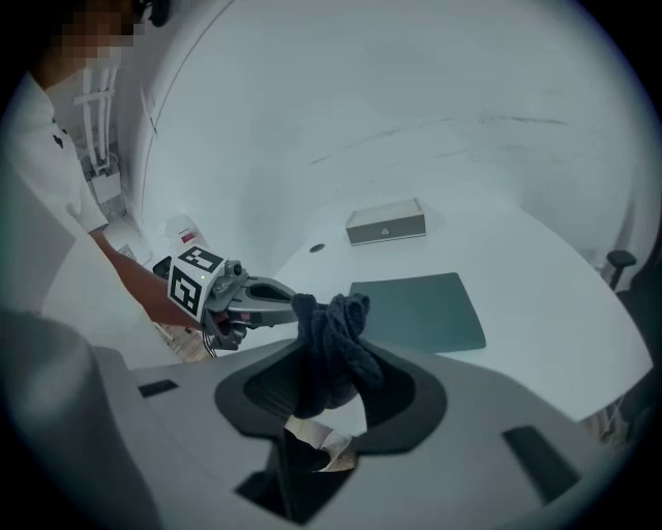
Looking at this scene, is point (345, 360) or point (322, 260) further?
point (322, 260)

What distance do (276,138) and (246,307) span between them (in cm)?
62.1

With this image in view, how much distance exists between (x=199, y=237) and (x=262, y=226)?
799 millimetres

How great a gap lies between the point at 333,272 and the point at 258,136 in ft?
2.046

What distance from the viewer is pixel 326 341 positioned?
9.1 centimetres

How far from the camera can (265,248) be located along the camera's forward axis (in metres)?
0.887

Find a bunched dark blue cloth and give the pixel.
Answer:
(332, 336)

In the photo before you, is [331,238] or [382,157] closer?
[382,157]

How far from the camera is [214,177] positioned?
69.3 centimetres

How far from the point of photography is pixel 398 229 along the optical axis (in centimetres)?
42.3

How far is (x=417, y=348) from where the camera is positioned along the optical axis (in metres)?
0.171

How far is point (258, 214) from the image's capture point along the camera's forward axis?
0.747m

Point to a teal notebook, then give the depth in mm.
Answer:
[420, 310], 215 mm

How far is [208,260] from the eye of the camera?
0.628 feet

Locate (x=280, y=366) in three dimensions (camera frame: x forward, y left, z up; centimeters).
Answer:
(7.2, 2.7, -5.5)

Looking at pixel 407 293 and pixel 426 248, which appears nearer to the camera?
pixel 407 293

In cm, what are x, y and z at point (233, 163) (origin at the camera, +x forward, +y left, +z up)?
(60.6, 48.0, 48.2)

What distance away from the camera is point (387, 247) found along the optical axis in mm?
425

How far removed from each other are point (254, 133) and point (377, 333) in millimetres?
789
